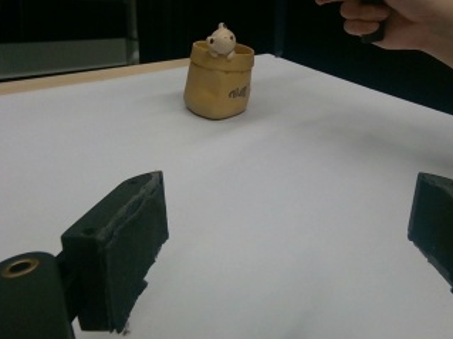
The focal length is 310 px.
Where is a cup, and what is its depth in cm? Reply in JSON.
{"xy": [219, 87], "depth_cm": 35.2}
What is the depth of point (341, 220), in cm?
25.9
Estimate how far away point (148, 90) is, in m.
0.419
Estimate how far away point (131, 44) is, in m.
1.805
